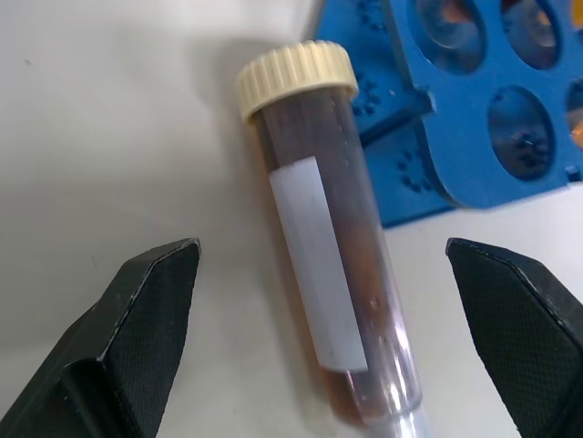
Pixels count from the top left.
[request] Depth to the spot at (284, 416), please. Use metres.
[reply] 0.116 metres.
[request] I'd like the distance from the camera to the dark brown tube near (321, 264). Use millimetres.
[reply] 105 millimetres.
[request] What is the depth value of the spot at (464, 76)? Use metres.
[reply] 0.108 metres.
